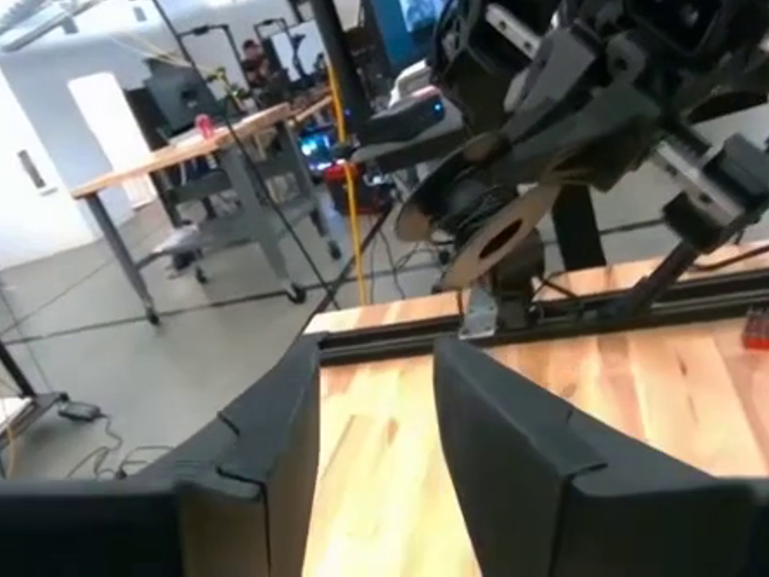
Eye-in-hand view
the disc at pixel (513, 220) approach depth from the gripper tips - 159 millimetres.
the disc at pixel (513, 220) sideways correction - Right 74 millimetres.
